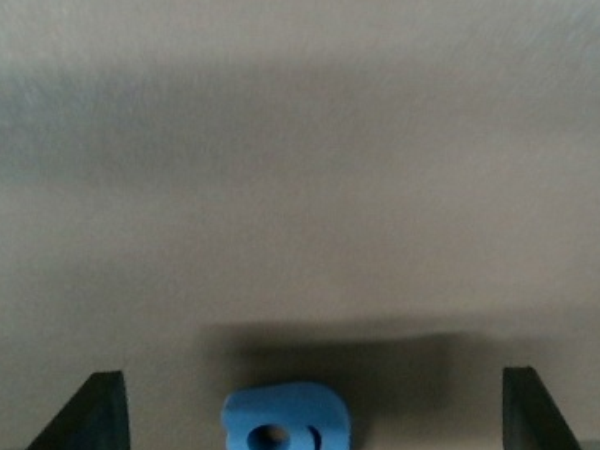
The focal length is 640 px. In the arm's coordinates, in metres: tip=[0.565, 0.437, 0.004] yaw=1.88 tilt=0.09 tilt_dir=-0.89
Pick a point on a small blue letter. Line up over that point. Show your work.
Small blue letter: at (285, 432)
Spot straight below the gripper: (319, 365)
Error right in the picture ≈ -0.009 m
Error up in the picture ≈ -0.019 m
Picture right, in the arm's axes = (cos(yaw), sin(yaw)) = (cos(1.88), sin(1.88)) = (-0.304, 0.953)
Picture up, in the arm's axes = (-sin(yaw), cos(yaw)) = (-0.953, -0.304)
Move = error right × picture right + error up × picture up = -0.009 × (-0.304, 0.953) + (-0.019) × (-0.953, -0.304) = (0.021, -0.003) m
Goal = tip + move = (0.565, 0.437) + (0.021, -0.003) = (0.586, 0.434) m
Length of the move = √(0.021² + (-0.003)²) = 0.021 m
Lined up to begin with (within 0.02 m)? 0.021 ≥ 0.02, so no
